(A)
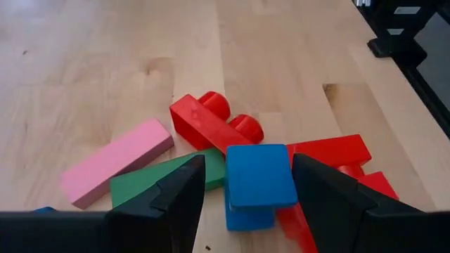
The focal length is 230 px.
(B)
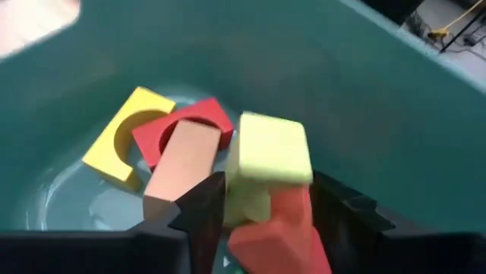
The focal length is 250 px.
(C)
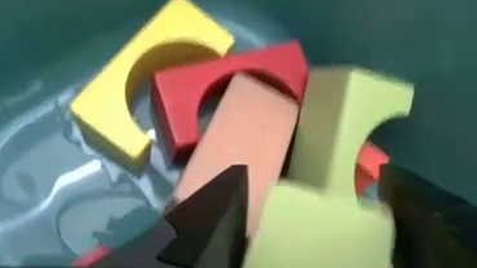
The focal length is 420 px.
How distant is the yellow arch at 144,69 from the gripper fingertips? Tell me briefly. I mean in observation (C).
8.8 cm.
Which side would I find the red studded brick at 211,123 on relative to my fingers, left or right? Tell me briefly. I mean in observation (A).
That's left.
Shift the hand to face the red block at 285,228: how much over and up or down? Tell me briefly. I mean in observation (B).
I'd say 0.7 cm to the right and 1.9 cm down.
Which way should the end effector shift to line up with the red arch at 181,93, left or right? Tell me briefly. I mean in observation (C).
Hmm, left.
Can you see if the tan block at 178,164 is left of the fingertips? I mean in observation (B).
Yes.
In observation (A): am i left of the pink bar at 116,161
No.
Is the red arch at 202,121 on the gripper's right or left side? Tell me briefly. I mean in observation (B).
Left, that's it.
